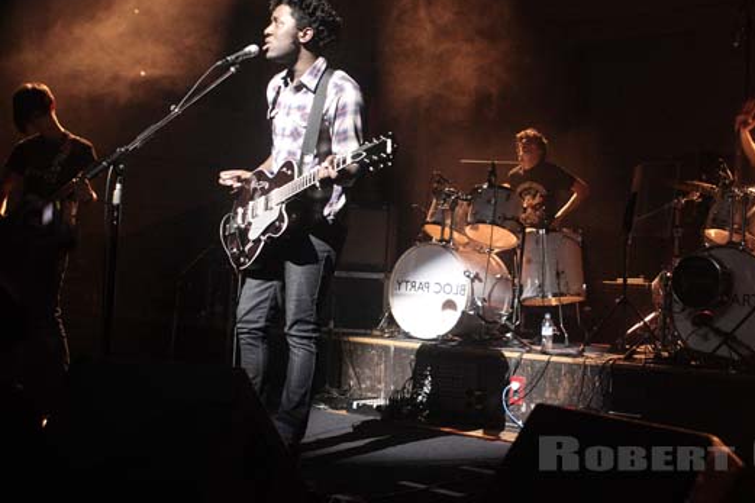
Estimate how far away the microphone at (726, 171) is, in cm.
697.3
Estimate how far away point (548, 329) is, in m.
6.758
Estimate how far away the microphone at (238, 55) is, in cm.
466.8
